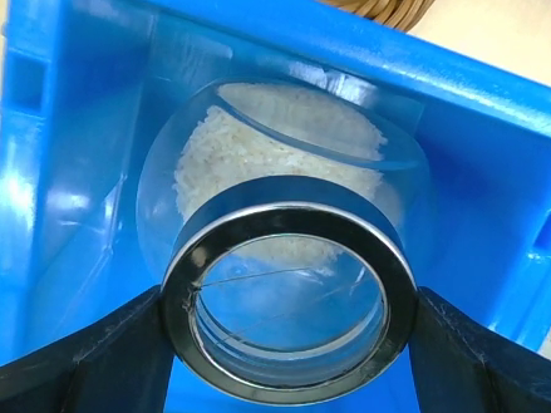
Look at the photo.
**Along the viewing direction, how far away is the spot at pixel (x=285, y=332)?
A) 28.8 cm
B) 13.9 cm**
B) 13.9 cm

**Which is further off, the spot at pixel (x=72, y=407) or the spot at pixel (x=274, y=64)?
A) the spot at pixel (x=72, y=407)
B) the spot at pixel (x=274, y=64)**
B) the spot at pixel (x=274, y=64)

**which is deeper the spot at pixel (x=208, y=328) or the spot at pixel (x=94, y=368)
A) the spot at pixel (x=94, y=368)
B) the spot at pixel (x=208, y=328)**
B) the spot at pixel (x=208, y=328)

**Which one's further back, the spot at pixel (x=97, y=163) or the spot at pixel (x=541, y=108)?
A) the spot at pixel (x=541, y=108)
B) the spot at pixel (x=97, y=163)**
B) the spot at pixel (x=97, y=163)

